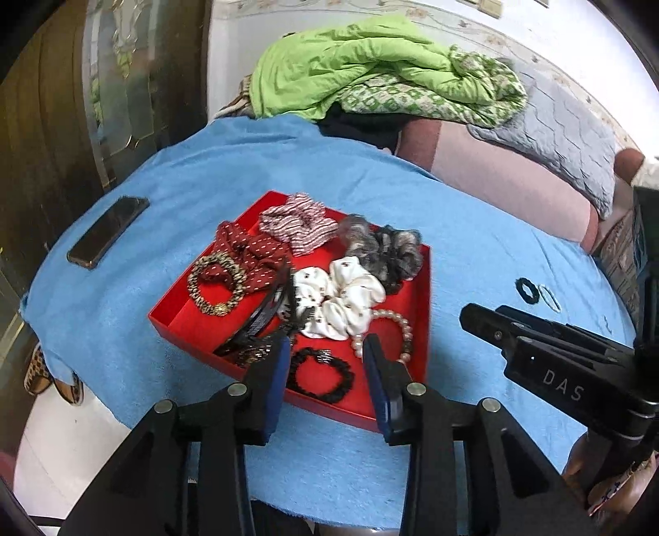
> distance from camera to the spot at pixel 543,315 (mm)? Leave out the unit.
311
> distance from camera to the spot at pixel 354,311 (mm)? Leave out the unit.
216
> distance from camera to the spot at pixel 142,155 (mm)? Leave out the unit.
681
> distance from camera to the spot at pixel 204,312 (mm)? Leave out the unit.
218
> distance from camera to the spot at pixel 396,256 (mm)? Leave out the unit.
269
